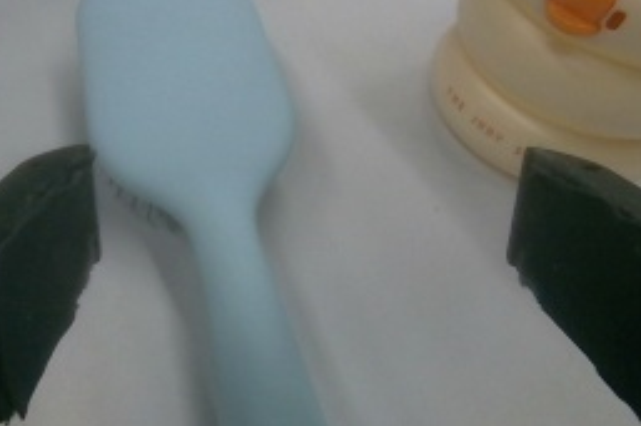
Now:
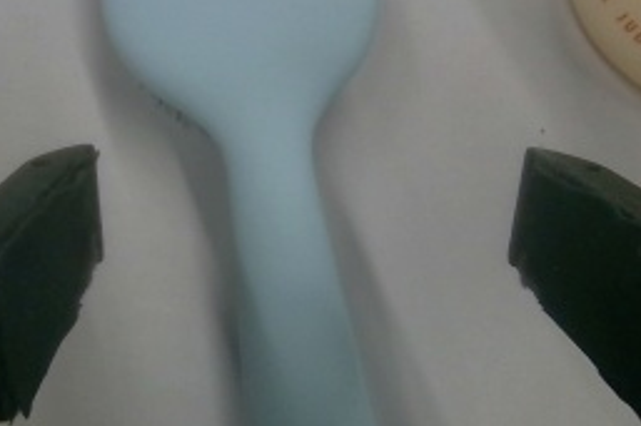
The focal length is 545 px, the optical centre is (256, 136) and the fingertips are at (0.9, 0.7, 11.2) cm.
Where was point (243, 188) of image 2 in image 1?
[205, 255]
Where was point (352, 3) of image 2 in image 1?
[275, 116]
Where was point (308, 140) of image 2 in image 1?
[252, 218]
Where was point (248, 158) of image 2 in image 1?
[207, 231]
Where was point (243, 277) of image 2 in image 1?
[211, 326]
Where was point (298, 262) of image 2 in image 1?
[254, 313]
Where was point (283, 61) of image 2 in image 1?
[227, 158]
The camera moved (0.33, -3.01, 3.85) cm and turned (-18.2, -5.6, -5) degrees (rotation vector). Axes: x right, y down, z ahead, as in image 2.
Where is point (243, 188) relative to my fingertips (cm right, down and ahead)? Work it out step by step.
Same point in image 1: (205, 255)
Lens distortion: small
With the camera's turn undone = (205, 255) rotated by (18.2, 5.6, 5) degrees = (257, 77)
Parallax in y = 77 - 188 = -111 px
Pixels from centre = 77 - 136 = -59 px
Depth = (focal length * move down - pixels from centre * move ahead) / parallax = (545 * (-3.01) - (-59) * 3.85) / (-111) = (-1640.45 - (-227.15)) / (-111) = -1413.3 / (-111) = 12.7 cm
Right of the camera = (x - centre x) * depth / focal length = (243 - 256) * 12.7 / 545 = -0.3 cm
Down from the camera = (y - centre y) * depth / focal length = (188 - 136) * 12.7 / 545 = 1.2 cm
Offset = (right, down, depth) - fingertips = (-0.3, 1.2, 12.7) - (0.9, 0.7, 11.2) = (-1.2, 0.5, 1.5) cm
Would the fingertips close on that exact spot? maybe
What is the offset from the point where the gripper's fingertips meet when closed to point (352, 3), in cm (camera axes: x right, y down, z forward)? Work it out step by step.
Same point in image 1: (275, 116)
Lens distortion: small
With the camera's turn undone = (275, 116) rotated by (18.2, 5.6, 5) degrees = (342, -62)
Parallax in y = -62 - 3 = -65 px
Pixels from centre = -62 - 136 = -198 px
Depth = (focal length * move down - pixels from centre * move ahead) / parallax = (545 * (-3.01) - (-198) * 3.85) / (-65) = (-1640.45 - (-762.3)) / (-65) = -878.15 / (-65) = 13.5 cm
Right of the camera = (x - centre x) * depth / focal length = (352 - 256) * 13.5 / 545 = 2.4 cm
Down from the camera = (y - centre y) * depth / focal length = (3 - 136) * 13.5 / 545 = -3.3 cm
Offset = (right, down, depth) - fingertips = (2.4, -3.3, 13.5) - (0.9, 0.7, 11.2) = (1.5, -4.0, 2.3) cm
Would the fingertips close on that exact spot? no
